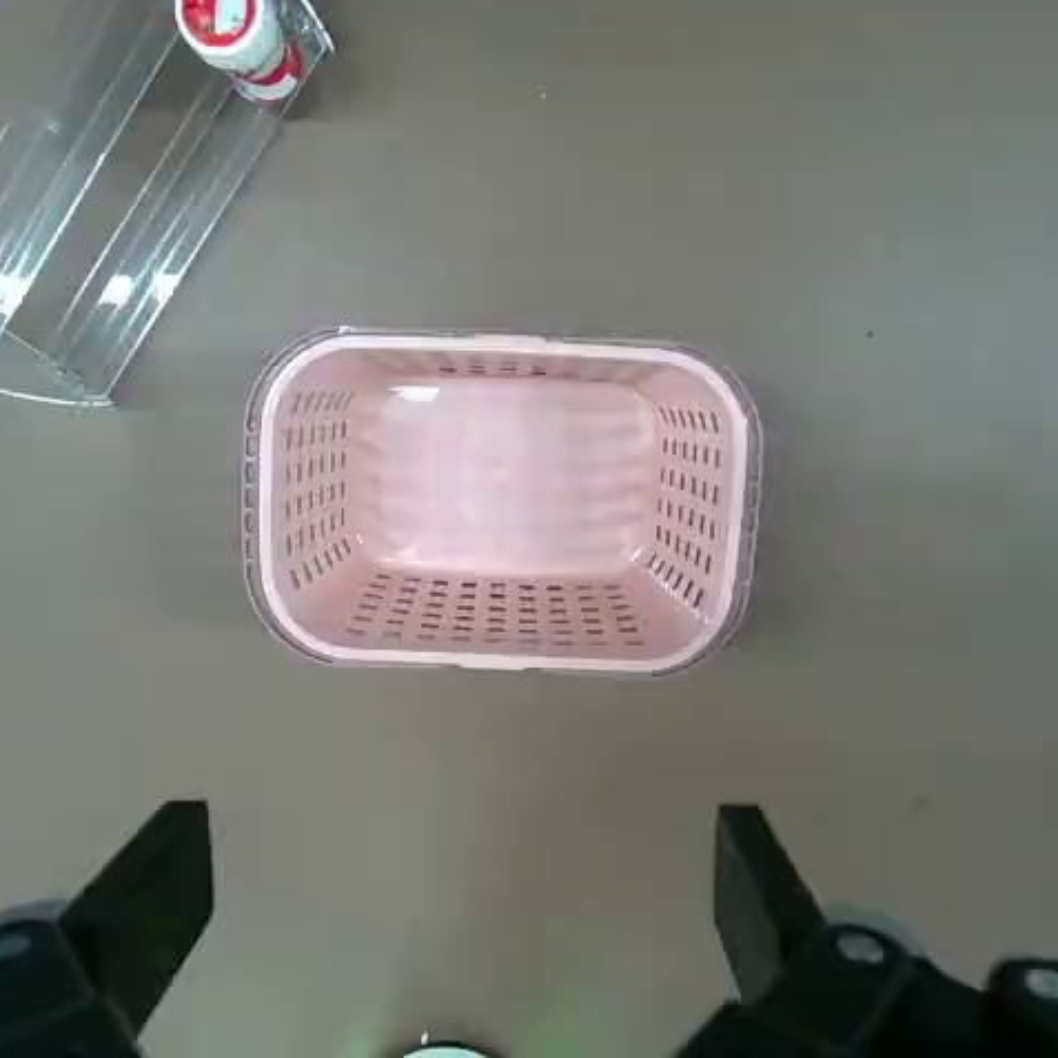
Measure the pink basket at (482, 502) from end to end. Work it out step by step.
Physical size: about 29.9 cm
Edge pixels: (244, 493), (756, 510)
Size in the image = sqrt((756 - 244)^2 + (510 - 493)^2) = 512 px
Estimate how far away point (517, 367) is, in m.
0.582
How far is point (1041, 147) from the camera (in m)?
0.636
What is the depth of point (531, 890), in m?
0.739
